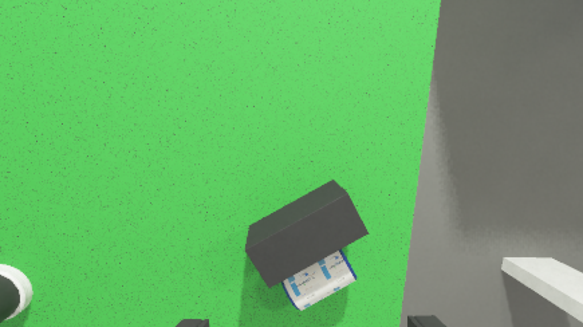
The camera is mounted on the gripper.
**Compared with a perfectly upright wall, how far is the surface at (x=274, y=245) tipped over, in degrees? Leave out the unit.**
90

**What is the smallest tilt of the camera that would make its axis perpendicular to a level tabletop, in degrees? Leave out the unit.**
8

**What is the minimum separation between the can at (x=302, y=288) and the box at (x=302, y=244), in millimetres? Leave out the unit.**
17

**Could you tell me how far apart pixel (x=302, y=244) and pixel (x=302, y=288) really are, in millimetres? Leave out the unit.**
97

